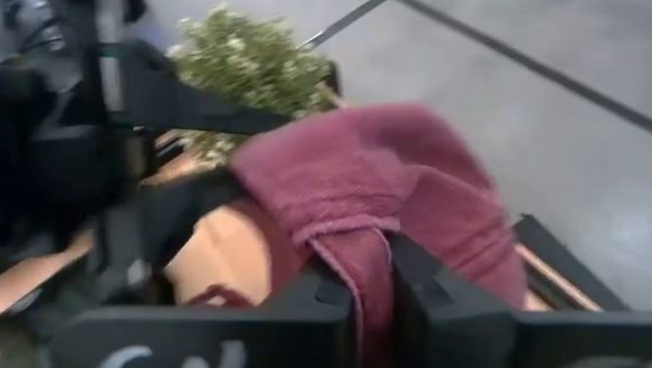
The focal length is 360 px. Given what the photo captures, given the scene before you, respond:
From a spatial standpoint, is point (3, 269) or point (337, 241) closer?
point (337, 241)

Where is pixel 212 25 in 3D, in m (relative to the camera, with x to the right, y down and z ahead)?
(-0.113, -0.158, 0.360)

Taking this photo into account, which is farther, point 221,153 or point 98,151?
point 221,153

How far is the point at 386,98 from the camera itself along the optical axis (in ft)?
5.389

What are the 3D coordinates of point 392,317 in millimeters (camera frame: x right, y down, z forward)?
(14, 29, 79)

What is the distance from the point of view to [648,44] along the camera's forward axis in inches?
64.51

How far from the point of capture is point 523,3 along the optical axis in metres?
1.859

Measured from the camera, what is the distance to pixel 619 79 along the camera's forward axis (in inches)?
61.26

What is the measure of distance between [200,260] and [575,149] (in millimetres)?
1508

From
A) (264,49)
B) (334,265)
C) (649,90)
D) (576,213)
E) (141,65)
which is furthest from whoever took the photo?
(649,90)

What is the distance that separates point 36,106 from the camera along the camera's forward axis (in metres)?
0.130

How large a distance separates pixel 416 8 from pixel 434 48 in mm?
332

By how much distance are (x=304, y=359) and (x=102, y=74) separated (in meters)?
0.146

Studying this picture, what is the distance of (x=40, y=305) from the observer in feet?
1.398

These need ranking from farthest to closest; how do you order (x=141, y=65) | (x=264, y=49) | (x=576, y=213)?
(x=576, y=213), (x=264, y=49), (x=141, y=65)

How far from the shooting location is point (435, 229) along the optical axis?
11.8cm

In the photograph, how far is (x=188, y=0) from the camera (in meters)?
2.236

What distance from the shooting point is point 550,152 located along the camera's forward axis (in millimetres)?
1415

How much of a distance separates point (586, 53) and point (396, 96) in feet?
3.013

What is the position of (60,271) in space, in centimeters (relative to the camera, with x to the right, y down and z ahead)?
(-33.0, 10.8, 45.3)

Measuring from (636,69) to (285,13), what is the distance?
1745mm

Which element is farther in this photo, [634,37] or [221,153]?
[634,37]

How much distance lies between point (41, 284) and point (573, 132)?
5.642 feet
